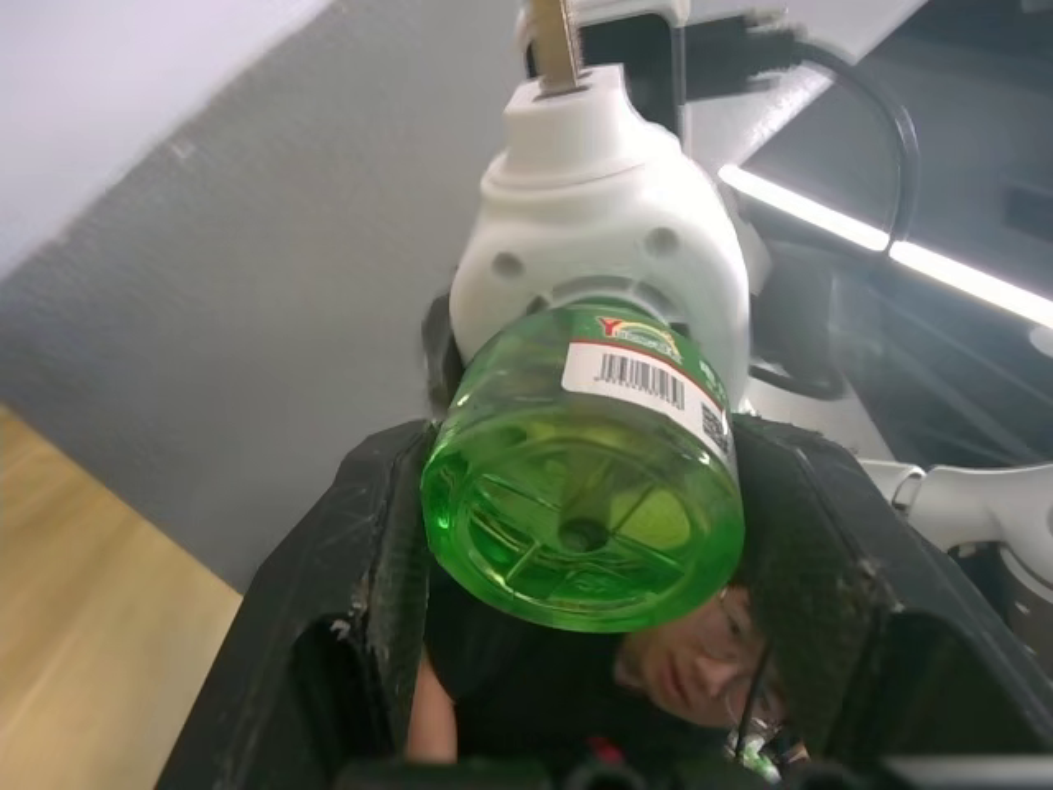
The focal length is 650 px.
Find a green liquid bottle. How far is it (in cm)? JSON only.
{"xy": [579, 486], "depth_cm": 8.3}
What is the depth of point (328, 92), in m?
0.570
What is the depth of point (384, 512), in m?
0.073
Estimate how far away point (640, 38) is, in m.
0.152
